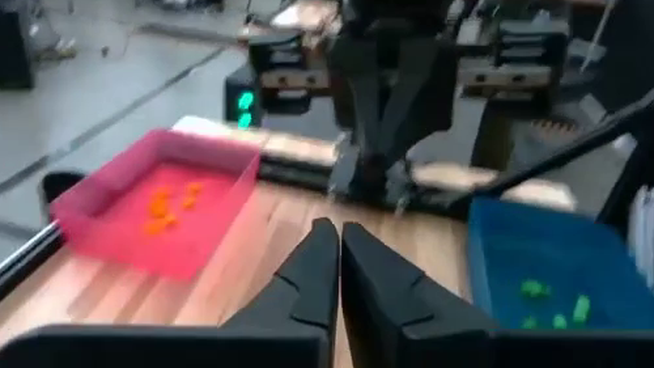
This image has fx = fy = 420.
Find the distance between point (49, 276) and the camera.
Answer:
The scene depth at point (49, 276) is 46.9 centimeters.
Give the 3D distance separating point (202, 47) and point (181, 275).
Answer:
A straight line from point (202, 47) to point (181, 275) would be 425.8 centimeters long.
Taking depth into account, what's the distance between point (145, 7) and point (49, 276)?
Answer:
From point (145, 7) to point (49, 276) it is 587.6 centimeters.
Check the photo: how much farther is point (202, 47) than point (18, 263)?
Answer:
Measured from the camera, point (202, 47) sits behind point (18, 263) by 383.6 centimeters.
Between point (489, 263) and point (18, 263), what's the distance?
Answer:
The real-world distance between point (489, 263) and point (18, 263) is approximately 58.9 centimeters.
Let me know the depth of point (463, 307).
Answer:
The distance between the lens and point (463, 307) is 6.5 centimeters.
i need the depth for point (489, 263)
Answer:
The estimated depth of point (489, 263) from the camera is 59.5 centimeters.
